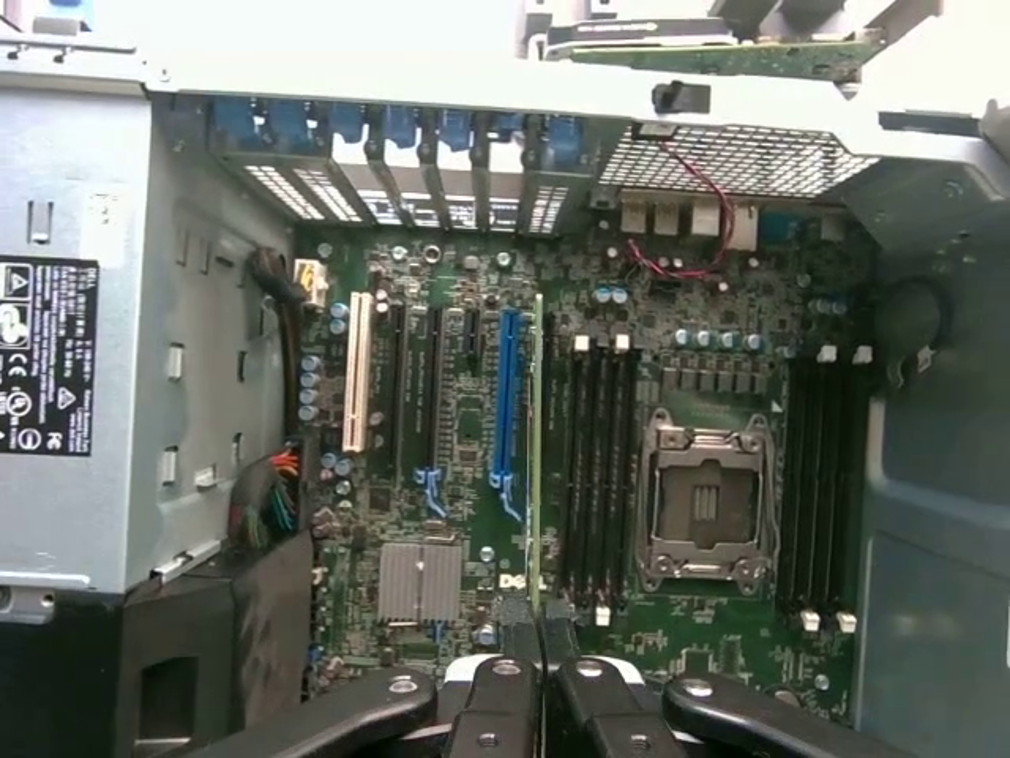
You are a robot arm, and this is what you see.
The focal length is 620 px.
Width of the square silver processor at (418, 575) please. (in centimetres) About 4.4 centimetres
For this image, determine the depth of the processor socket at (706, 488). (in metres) About 0.351 metres
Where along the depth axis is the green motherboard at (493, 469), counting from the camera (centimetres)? About 34.3 centimetres
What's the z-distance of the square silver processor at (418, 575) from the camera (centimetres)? About 34.3 centimetres
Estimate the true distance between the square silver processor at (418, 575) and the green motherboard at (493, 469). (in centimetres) About 7.2 centimetres
